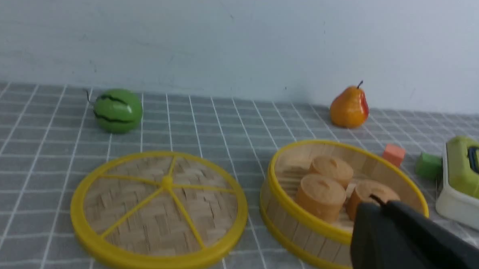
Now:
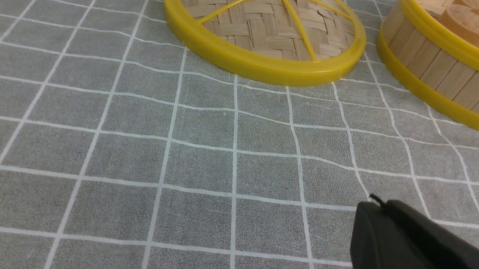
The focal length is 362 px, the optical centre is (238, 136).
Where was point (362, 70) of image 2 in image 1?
[247, 238]
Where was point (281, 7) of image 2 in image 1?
[172, 204]
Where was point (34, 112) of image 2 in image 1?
out of view
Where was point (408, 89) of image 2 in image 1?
[285, 248]
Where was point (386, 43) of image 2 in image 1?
[264, 208]
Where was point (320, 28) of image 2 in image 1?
[207, 215]
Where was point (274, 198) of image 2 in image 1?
out of view
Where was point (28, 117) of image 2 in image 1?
out of view
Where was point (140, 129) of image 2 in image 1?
out of view
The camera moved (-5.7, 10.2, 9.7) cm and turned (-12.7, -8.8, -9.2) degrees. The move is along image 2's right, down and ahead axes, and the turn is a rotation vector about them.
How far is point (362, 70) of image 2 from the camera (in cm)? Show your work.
Same point in image 1: (247, 238)
Lens distortion: small
Without the rotation = (247, 238) rotated by (12.7, 8.8, 9.2) degrees = (292, 161)
Parallax in y = 161 - 70 = 91 px
Pixels from centre = 161 - 136 = 25 px
Depth = (focal length * move down - pixels from centre * move ahead) / parallax = (362 * 10.2 - 25 * 9.7) / 91 = (3692.4 - 242.5) / 91 = 3449.9 / 91 = 37.9 cm
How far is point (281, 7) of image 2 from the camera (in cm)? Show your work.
Same point in image 1: (172, 204)
Lens distortion: small
Without the rotation = (172, 204) rotated by (12.7, 8.8, 9.2) degrees = (225, 116)
Parallax in y = 116 - 7 = 109 px
Pixels from centre = 116 - 136 = -20 px
Depth = (focal length * move down - pixels from centre * move ahead) / parallax = (362 * 10.2 - (-20) * 9.7) / 109 = (3692.4 - (-194)) / 109 = 3886.4 / 109 = 35.7 cm
